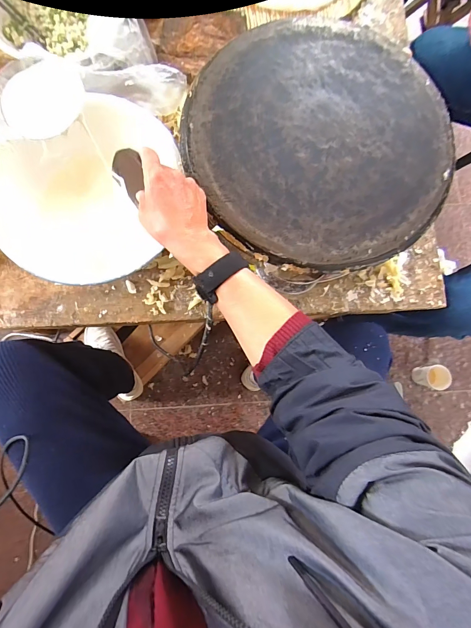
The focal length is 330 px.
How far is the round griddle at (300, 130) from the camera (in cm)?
44.9
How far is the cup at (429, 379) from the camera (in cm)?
100.9
